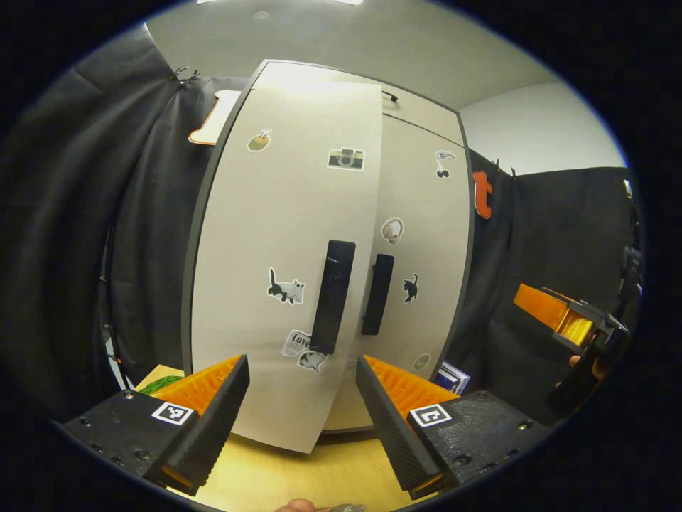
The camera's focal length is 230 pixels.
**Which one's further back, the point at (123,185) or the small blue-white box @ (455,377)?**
the point at (123,185)

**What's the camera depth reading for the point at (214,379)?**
0.092 meters

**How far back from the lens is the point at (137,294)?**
0.482 meters

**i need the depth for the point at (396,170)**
0.301 meters

